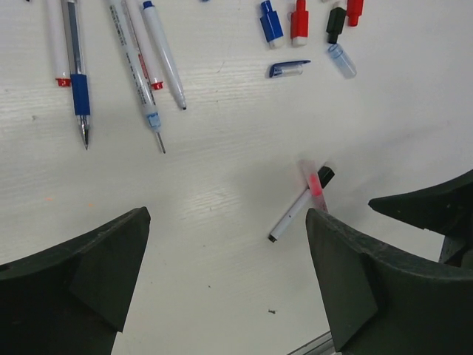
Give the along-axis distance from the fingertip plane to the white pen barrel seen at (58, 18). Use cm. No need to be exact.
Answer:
Something like 13 cm.
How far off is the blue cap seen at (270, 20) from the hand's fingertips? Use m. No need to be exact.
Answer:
Looks like 0.20 m.
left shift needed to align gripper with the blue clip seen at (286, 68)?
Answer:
nope
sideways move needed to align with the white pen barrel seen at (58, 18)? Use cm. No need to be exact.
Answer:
My estimate is 12 cm left.
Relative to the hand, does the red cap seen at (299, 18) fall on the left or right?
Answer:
My answer: right.
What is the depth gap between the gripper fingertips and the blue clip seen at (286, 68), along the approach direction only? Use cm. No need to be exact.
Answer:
The blue clip seen at (286, 68): 18 cm.
